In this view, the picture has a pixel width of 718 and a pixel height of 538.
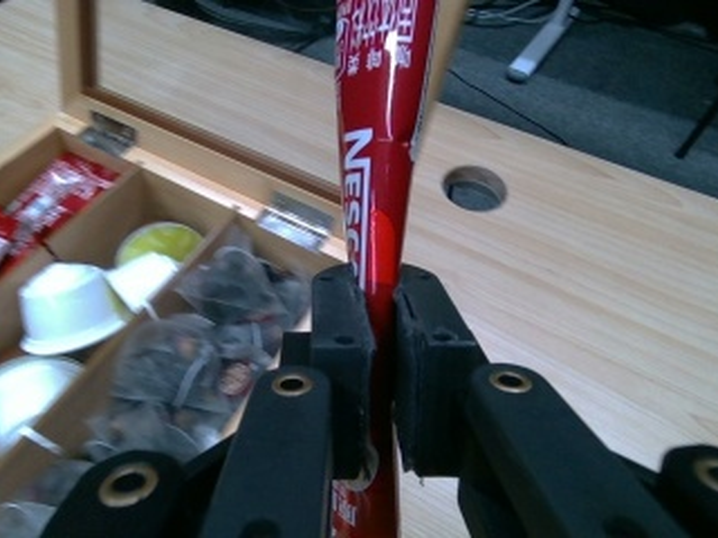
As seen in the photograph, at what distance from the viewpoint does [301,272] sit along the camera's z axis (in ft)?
0.854

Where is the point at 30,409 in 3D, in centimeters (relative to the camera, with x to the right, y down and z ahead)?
(-14.4, 6.1, 20.4)

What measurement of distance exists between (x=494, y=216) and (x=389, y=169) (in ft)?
0.952

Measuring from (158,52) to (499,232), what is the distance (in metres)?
0.368

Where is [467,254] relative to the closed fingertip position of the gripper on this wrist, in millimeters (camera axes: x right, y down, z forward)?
(73, -17, 230)

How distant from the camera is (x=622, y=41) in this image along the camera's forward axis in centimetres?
171.7

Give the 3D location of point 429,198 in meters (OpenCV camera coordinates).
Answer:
(0.053, -0.053, 0.372)

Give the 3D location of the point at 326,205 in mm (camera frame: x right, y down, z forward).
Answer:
(-17, -32, 247)

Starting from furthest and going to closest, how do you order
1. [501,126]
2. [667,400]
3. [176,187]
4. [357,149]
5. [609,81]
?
[609,81], [501,126], [667,400], [176,187], [357,149]

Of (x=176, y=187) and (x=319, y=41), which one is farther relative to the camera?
(x=319, y=41)

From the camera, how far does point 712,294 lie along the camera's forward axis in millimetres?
334

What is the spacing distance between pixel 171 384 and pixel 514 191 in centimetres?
28.6

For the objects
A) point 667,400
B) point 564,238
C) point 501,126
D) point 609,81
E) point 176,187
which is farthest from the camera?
point 609,81

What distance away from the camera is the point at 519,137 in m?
0.418

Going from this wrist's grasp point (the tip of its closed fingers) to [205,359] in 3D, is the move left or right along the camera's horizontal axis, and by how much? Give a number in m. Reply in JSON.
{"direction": "left", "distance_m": 0.070}

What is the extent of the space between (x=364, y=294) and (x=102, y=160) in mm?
261

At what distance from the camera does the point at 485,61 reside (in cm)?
161.9

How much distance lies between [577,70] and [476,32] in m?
0.364

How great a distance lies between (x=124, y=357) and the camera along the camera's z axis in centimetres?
20.8

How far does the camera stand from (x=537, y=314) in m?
0.317

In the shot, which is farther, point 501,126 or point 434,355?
point 501,126

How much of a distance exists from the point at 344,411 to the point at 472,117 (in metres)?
0.398

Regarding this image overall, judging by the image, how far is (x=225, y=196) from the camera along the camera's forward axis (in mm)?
261

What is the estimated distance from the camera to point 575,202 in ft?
1.235

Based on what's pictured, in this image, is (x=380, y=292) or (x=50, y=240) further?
(x=50, y=240)

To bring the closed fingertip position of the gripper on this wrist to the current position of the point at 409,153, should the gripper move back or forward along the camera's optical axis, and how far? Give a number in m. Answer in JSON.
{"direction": "back", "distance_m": 0.022}

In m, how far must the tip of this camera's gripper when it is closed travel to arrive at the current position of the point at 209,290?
0.135
